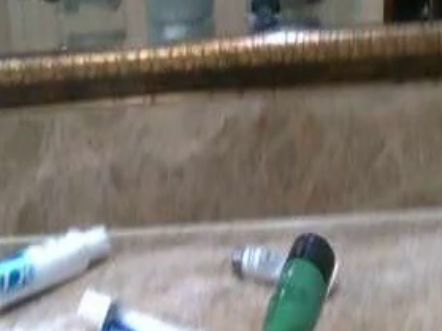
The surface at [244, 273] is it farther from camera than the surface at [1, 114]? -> no
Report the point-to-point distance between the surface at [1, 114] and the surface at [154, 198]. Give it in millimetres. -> 205 mm
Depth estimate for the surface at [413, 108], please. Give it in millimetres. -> 608 mm
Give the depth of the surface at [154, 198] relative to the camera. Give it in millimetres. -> 658 mm
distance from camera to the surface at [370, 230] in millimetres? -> 611 mm
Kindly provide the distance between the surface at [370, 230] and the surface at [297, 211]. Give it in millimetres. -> 91 mm
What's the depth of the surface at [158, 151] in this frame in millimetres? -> 648 mm
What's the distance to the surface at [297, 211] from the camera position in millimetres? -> 641 mm
